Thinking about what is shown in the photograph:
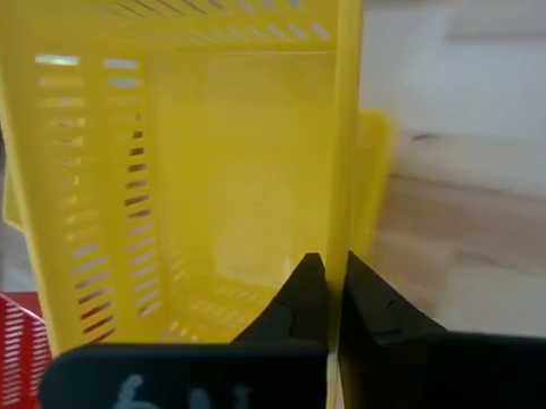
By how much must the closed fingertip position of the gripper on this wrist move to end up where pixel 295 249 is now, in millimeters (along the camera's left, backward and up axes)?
(3, -62, -2)

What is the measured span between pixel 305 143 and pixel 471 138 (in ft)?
0.340

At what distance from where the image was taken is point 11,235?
51.7 cm

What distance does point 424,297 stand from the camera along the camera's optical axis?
21.8cm

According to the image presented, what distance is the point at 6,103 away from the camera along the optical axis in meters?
0.137

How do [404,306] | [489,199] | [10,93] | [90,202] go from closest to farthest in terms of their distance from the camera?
[404,306], [10,93], [90,202], [489,199]

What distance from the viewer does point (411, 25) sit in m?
0.213

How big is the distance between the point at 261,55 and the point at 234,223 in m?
0.078

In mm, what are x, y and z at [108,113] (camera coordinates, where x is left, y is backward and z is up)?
(75, -171, 42)

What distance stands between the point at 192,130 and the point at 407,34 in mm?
138

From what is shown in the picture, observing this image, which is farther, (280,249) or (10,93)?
(280,249)

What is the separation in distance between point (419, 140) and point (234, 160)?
11.2 centimetres

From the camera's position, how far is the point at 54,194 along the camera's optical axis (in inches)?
6.08

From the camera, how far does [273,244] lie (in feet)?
0.574

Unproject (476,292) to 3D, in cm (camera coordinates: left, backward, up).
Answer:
(-11.4, -20.3, -4.9)

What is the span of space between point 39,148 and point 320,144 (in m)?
0.113

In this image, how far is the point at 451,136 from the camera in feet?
0.672

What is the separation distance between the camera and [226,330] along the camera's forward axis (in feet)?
0.636

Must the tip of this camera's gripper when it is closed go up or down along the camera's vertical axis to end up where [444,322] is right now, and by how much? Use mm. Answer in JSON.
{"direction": "down", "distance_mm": 50}

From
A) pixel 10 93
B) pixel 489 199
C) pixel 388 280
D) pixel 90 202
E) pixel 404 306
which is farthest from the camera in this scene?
pixel 388 280

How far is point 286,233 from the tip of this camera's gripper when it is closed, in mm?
63

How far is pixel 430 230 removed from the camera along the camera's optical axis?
21.4 cm

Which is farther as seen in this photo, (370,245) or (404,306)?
(370,245)

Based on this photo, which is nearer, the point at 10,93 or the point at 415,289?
the point at 10,93

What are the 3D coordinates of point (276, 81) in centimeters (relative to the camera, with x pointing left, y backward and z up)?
(-0.2, -15.8, 5.2)

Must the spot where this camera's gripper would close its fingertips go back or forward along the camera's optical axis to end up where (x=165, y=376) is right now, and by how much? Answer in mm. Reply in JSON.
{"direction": "back", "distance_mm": 73}
